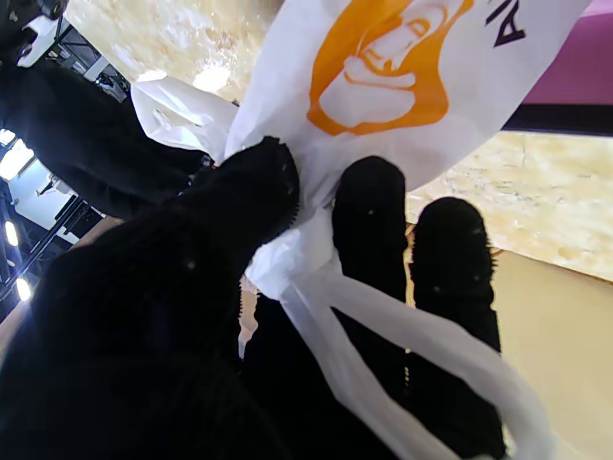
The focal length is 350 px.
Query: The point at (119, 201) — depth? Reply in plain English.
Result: The distance from the camera to the point at (119, 201) is 8in.
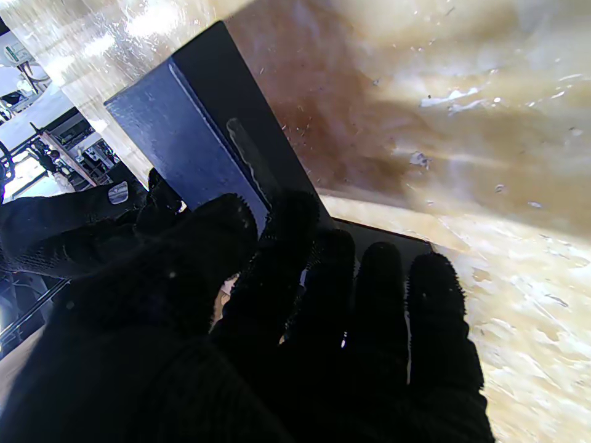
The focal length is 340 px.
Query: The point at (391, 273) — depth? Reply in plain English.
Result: The distance from the camera to the point at (391, 273) is 5in.
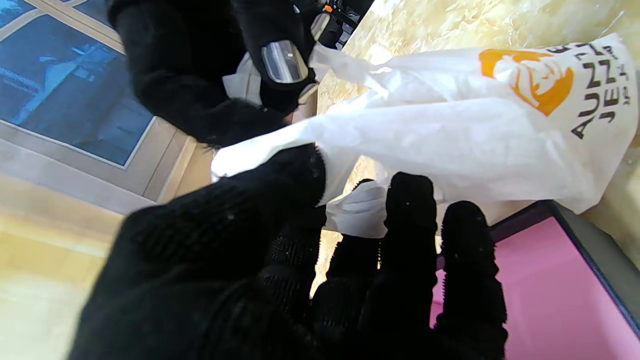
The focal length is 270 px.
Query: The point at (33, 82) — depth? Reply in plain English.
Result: The distance from the camera to the point at (33, 82) is 13in.
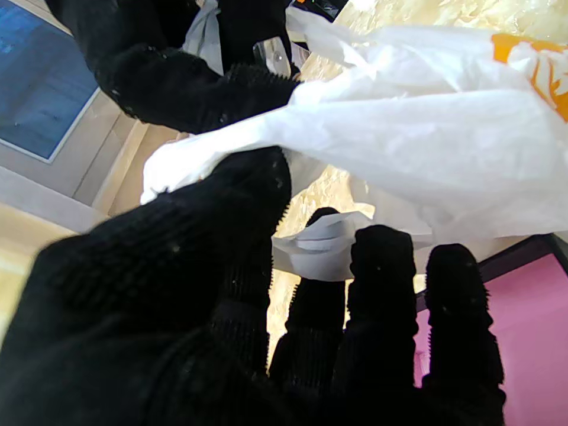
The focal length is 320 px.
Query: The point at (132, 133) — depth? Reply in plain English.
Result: The distance from the camera to the point at (132, 133) is 18in.
